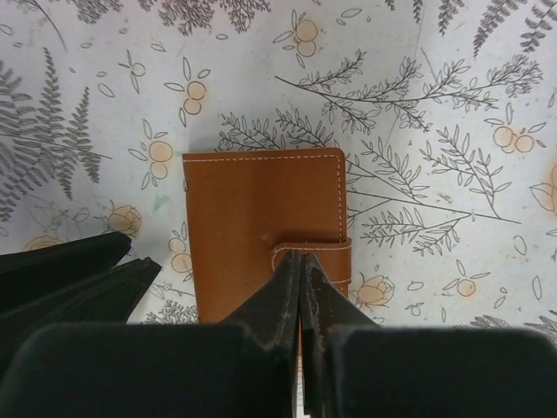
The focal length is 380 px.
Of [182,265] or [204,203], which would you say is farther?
[182,265]

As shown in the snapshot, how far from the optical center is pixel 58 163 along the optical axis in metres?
0.214

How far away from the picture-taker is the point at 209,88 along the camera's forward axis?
0.630 ft

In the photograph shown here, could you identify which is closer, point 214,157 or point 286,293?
point 286,293

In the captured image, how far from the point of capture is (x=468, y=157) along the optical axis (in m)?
0.177

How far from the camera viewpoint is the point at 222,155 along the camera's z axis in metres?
0.182

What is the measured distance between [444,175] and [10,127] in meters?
0.228

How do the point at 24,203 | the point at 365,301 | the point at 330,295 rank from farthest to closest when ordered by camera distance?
the point at 24,203
the point at 365,301
the point at 330,295

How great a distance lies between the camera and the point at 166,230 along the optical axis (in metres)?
0.211

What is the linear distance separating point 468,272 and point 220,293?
0.415 ft

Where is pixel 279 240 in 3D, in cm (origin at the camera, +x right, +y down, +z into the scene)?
(0.1, 1.5, 18.3)

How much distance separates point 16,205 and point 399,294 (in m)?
0.217

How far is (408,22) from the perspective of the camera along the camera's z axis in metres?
0.171

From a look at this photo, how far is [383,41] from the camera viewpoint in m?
0.174

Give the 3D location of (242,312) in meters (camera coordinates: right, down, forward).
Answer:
(-0.008, 0.024, 0.088)

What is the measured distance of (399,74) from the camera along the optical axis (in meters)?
0.176

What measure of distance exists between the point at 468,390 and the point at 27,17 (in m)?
0.249

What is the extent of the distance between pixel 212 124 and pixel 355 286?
4.37 inches

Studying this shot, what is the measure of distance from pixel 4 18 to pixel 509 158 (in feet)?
0.853

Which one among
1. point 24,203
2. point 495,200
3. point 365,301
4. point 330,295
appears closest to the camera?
point 330,295

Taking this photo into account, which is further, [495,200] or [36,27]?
[36,27]

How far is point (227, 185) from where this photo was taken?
0.602 ft

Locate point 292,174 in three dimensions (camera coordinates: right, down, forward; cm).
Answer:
(0.7, -1.6, 17.6)
